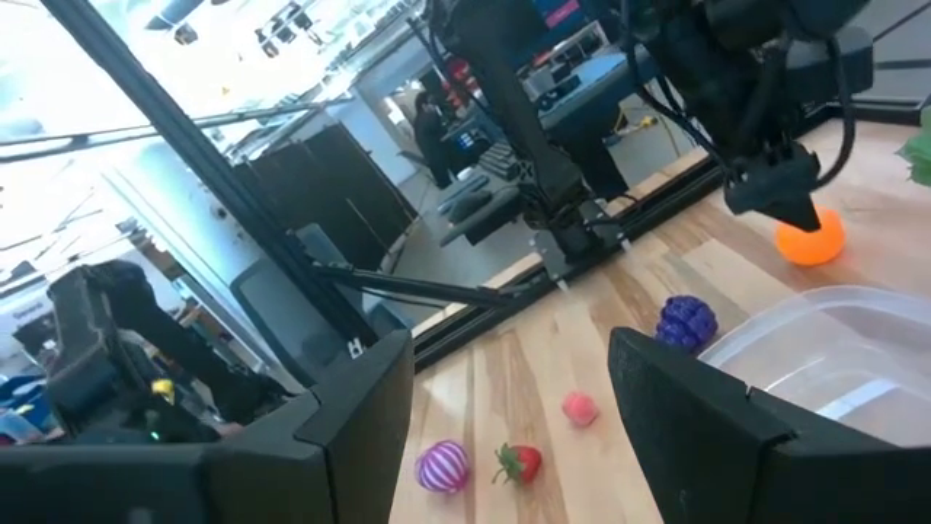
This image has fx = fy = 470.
**To push the orange ball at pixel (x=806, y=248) aside, should the gripper travel along the right or left part of the frame?**
right

**After turning the picture upside down, would the red strawberry at pixel (x=518, y=457) end up nearer the top edge than the orange ball?**
yes

**In a photo editor, should I drag the red strawberry at pixel (x=518, y=457) left or right to bring it horizontally closer to the orange ball?**
right

